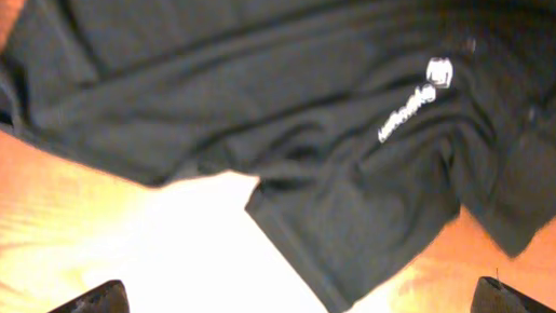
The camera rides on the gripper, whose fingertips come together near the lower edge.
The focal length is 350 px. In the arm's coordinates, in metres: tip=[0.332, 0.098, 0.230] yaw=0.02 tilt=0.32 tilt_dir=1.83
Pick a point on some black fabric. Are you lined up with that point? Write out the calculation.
Black fabric: at (168, 83)
Where the gripper would land: (318, 184)
Offset right in the image ≈ -0.143 m
Offset up in the image ≈ 0.096 m
Image right, in the arm's axes = (cos(yaw), sin(yaw)) = (cos(0.02), sin(0.02)) = (1.000, 0.020)
Image up, in the arm's axes = (-sin(yaw), cos(yaw)) = (-0.020, 1.000)
Move = offset right · image right + offset up · image up = -0.143 · (1.000, 0.020) + 0.096 · (-0.020, 1.000) = (-0.145, 0.093) m
New position = tip + move = (0.332, 0.098) + (-0.145, 0.093) = (0.187, 0.191) m
Distance to move = √((-0.145)² + 0.093²) = 0.172 m
Lined up (within 0.02 m)? 0.172 ≥ 0.02, so no
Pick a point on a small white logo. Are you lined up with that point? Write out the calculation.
Small white logo: at (441, 68)
Where the gripper would land: (318, 184)
Offset right in the image ≈ 0.108 m
Offset up in the image ≈ 0.106 m
Image right, in the arm's axes = (cos(yaw), sin(yaw)) = (cos(0.02), sin(0.02)) = (1.000, 0.020)
Image up, in the arm's axes = (-sin(yaw), cos(yaw)) = (-0.020, 1.000)
Move = offset right · image right + offset up · image up = 0.108 · (1.000, 0.020) + 0.106 · (-0.020, 1.000) = (0.106, 0.108) m
New position = tip + move = (0.332, 0.098) + (0.106, 0.108) = (0.438, 0.206) m
Distance to move = √(0.106² + 0.108²) = 0.151 m
Lined up (within 0.02 m)? 0.151 ≥ 0.02, so no
